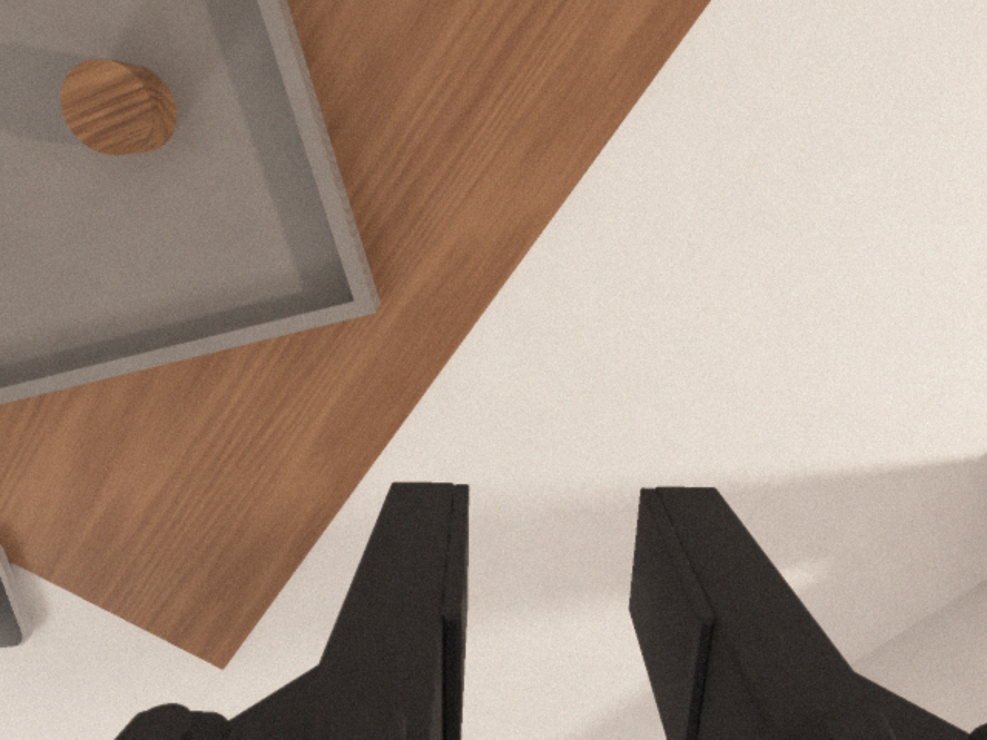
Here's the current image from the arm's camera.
Compute the left/right, up/down and forward/back components of the move to the cylinder, in the hand frame. 16.4 centimetres left / 6.8 centimetres up / 22.3 centimetres forward.
Compute the lateral displacement of the tray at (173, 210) from the center of the fingertips. 15.8 centimetres left.
To center pixel (603, 67) on the gripper's axis, what sideways and vertical motion is required? 4.2 centimetres right / 8.6 centimetres up.
Would a 40 centimetres advance of the TCP along its approach vector fall short of the tray? No.
